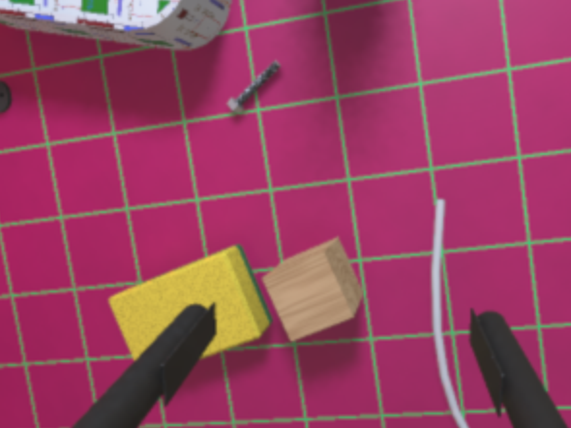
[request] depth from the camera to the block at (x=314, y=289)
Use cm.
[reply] Roughly 26.0cm
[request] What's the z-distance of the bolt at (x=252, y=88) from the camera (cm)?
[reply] Roughly 28.9cm
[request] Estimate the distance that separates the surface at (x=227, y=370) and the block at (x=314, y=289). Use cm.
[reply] Roughly 11.7cm
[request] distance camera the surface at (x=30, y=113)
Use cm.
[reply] Roughly 35.4cm
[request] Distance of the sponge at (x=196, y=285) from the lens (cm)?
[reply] Roughly 30.1cm
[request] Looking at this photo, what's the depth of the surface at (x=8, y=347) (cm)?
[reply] Roughly 39.3cm
